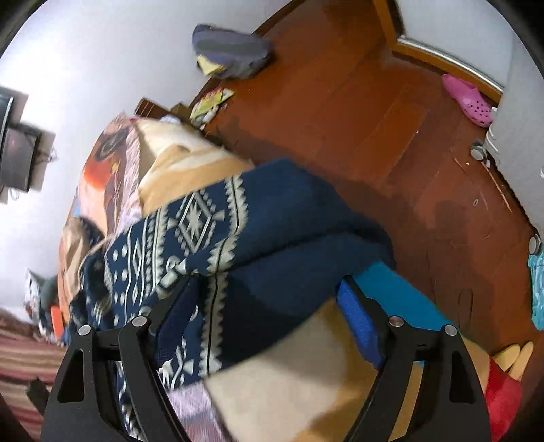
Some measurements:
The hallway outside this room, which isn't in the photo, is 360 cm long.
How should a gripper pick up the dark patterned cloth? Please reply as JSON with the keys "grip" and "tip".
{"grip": "pinch a fold of the cloth between the fingers", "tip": "lift slowly so it doesn't drag other fabric along"}

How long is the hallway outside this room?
The hallway outside this room is 360 cm long.

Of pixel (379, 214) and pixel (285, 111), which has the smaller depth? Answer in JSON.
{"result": "pixel (379, 214)"}

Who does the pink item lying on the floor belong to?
Can't tell from the photo.

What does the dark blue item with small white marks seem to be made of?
It seems to be made of soft fabric.

